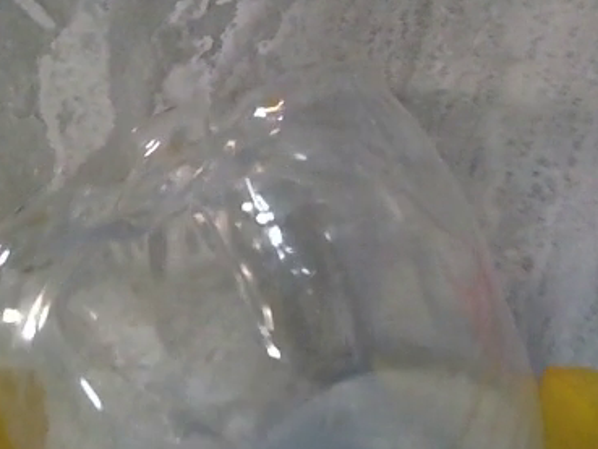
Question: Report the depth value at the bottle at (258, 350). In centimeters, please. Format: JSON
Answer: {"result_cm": 8.8}

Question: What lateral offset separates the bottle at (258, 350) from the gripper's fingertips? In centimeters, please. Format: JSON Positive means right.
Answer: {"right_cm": -0.4}

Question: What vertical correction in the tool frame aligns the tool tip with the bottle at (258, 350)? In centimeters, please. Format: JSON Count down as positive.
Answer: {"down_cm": -1.1}

